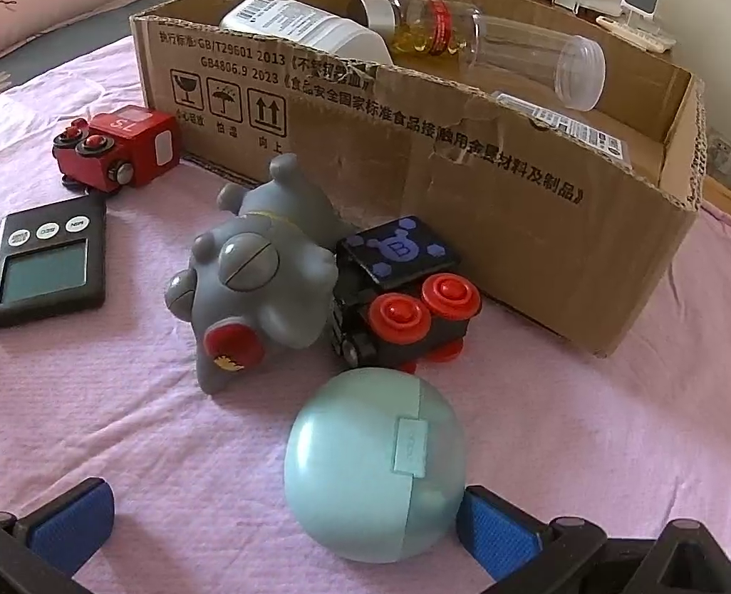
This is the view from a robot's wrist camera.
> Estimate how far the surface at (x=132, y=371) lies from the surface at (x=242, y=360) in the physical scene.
48 mm
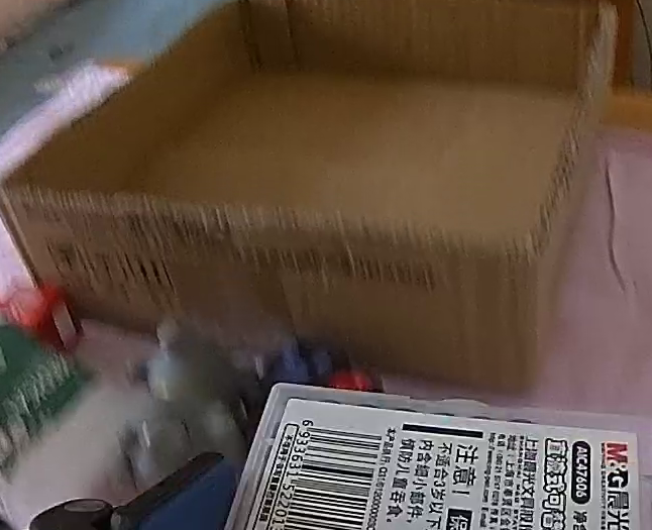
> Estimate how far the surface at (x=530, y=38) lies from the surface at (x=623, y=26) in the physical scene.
547 mm
